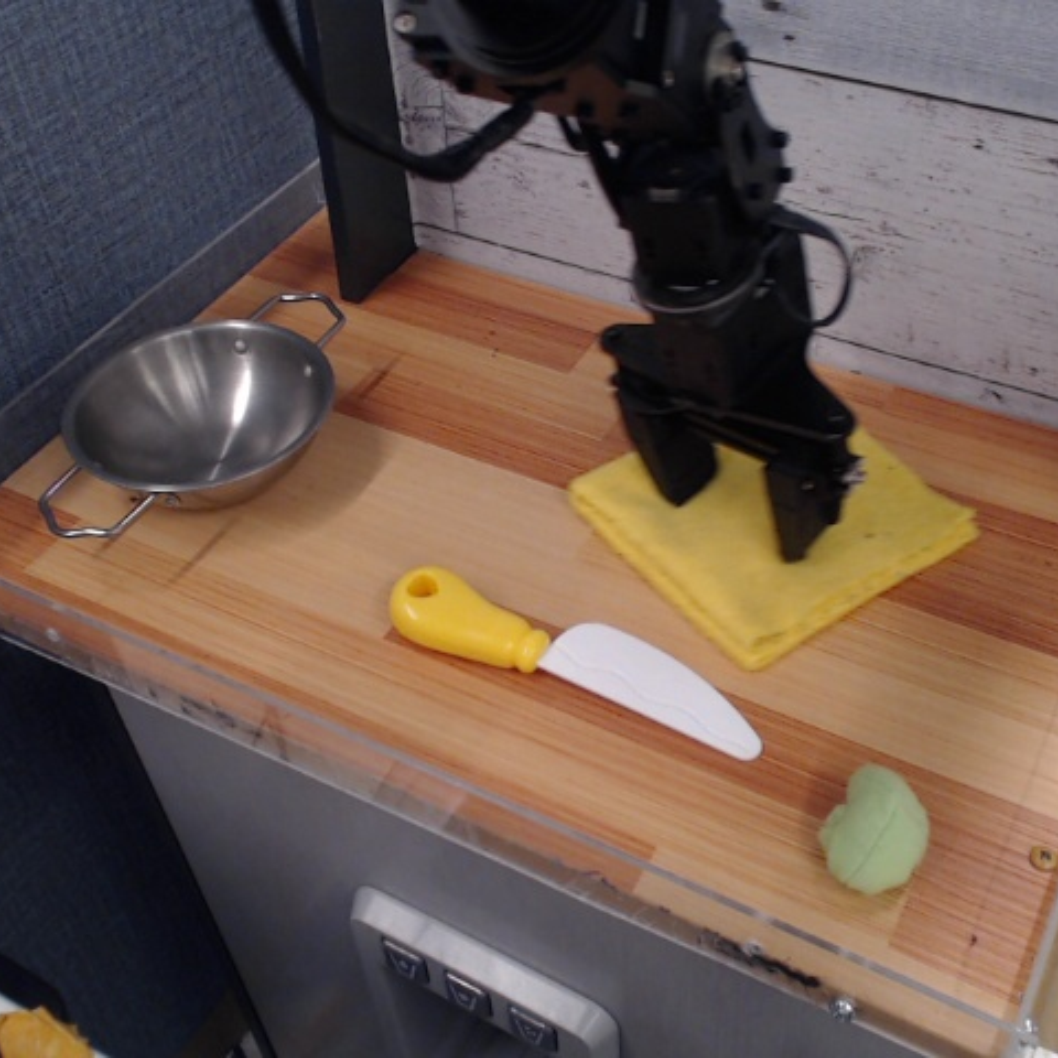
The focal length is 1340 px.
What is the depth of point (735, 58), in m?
0.357
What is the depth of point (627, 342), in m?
0.461
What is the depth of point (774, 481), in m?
0.432
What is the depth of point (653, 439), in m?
0.469
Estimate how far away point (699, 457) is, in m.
0.495
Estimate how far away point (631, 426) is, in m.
0.469
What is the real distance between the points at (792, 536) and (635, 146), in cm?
13.7
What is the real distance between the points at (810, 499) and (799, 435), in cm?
2.2
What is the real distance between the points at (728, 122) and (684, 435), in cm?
14.8
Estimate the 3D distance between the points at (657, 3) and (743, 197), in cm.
6.6
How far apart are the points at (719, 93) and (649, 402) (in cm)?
13.7
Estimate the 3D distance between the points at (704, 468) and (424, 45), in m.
0.224
